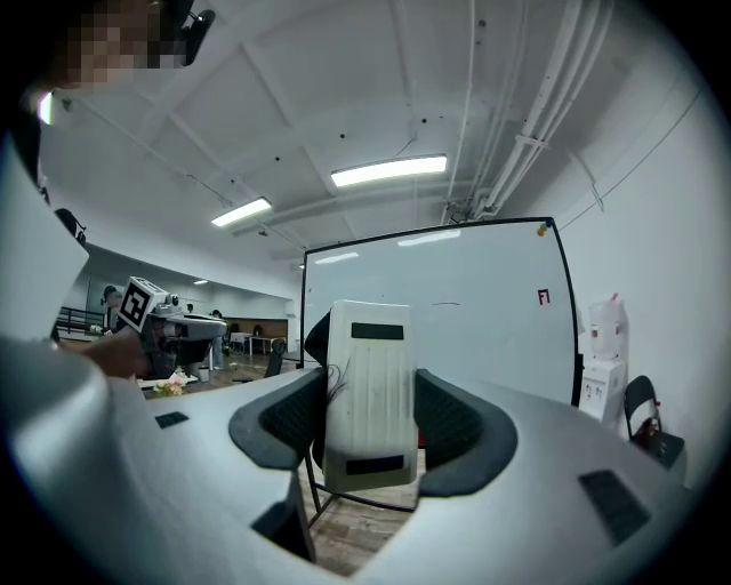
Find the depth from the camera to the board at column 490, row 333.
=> around 544 millimeters
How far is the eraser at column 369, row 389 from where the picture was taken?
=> around 90 millimeters
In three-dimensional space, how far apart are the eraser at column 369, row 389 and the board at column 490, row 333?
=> around 650 millimeters
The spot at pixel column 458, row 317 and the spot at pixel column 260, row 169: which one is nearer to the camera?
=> the spot at pixel column 458, row 317
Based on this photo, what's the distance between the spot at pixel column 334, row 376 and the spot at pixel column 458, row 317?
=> around 626 millimeters
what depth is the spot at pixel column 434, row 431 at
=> around 68 millimeters
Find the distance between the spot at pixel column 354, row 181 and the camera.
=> around 1824 millimeters
